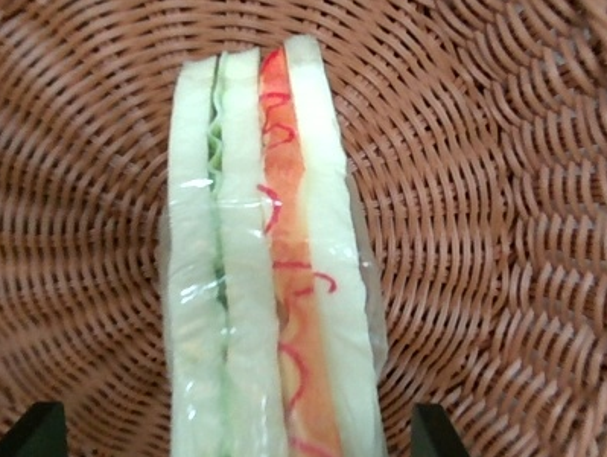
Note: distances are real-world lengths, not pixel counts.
A straight line from the spot at pixel (403, 128) to the spot at pixel (568, 150) would be 5.7 cm long.
Seen from the camera, the spot at pixel (568, 150) lies at a depth of 20.1 cm.
Taking depth into account, the spot at pixel (20, 171) and the spot at pixel (300, 380) are 14.4 cm apart.
The camera is separated from the spot at pixel (403, 128) by 22.1 cm.
Taking the spot at pixel (174, 182) as the reference, the spot at pixel (481, 334) is farther away by 7.6 cm.
Seen from the camera, the spot at pixel (300, 380) lies at a depth of 13.2 cm.
